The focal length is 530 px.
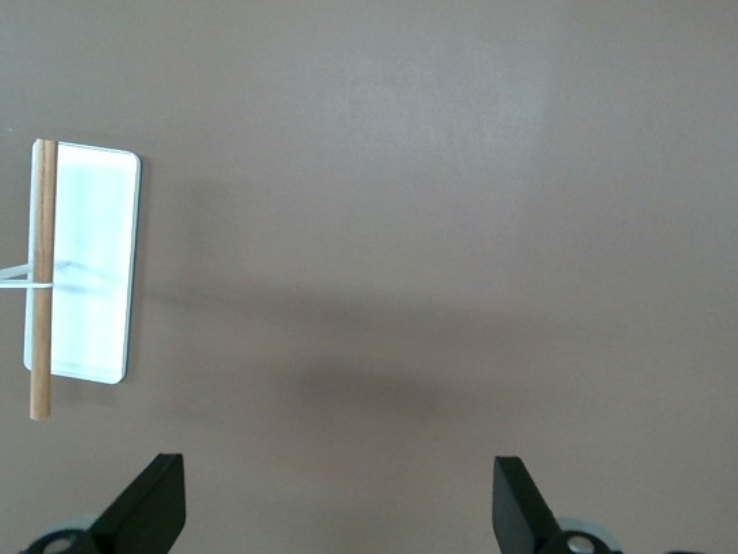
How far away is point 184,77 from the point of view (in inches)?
19.66

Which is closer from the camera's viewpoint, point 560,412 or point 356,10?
point 356,10

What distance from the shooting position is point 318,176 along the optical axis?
0.507m

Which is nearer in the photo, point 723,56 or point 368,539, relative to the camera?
point 723,56

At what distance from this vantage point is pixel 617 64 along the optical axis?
0.473m

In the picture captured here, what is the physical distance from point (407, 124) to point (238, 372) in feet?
0.990

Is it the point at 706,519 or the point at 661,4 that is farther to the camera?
the point at 706,519

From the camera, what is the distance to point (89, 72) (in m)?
0.504

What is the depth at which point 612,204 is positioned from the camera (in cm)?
49.4

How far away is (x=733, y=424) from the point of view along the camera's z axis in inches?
20.57

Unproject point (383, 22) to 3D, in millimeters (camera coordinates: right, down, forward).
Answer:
(13, -236, 480)

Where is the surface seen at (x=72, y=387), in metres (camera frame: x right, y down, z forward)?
(-0.317, 0.118, 0.560)

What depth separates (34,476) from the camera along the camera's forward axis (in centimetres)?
58.2

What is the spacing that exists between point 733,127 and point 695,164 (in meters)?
0.046

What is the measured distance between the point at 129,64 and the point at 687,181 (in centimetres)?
54.4

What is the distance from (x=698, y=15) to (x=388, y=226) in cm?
33.8

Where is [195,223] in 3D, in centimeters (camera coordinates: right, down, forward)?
(-17.3, -5.3, 52.2)

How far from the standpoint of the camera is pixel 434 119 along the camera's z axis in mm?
491

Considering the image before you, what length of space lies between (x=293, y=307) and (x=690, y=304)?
0.390m

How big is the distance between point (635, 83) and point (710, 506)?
1.428 feet

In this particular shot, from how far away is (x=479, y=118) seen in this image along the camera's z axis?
489 millimetres
